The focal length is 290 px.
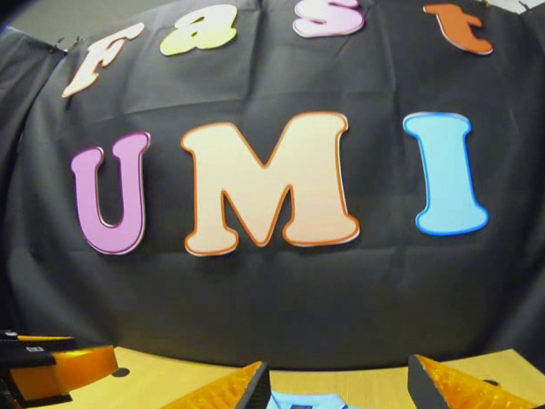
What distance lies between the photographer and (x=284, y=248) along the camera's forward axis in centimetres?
54.3

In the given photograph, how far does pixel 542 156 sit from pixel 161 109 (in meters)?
0.981

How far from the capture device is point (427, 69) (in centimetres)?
57.7

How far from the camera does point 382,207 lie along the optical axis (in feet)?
1.728

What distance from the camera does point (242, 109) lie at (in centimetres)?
61.0

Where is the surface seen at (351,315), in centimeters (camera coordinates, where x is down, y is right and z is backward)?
(25.7, 15.4, -51.6)

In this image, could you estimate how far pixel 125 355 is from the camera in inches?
23.96

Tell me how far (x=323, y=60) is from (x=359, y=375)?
2.745 feet

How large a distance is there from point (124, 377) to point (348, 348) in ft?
1.835

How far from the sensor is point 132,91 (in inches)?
24.18

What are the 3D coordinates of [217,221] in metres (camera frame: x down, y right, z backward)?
(0.036, -0.112, -0.563)

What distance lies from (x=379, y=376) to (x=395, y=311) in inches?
6.65

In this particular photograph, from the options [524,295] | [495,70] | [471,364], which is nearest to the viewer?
[471,364]

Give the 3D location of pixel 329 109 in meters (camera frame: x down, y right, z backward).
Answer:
(-0.240, 0.116, -0.584)

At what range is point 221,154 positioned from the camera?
58.3 centimetres

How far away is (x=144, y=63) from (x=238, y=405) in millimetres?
842

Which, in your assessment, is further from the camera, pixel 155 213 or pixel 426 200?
pixel 155 213

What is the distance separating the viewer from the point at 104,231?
56.5cm

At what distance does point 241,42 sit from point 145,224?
555 mm

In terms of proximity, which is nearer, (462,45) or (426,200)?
(426,200)

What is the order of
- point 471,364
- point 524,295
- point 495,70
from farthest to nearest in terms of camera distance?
point 495,70
point 524,295
point 471,364

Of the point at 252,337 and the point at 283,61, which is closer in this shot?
the point at 252,337

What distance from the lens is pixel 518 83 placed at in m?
0.527
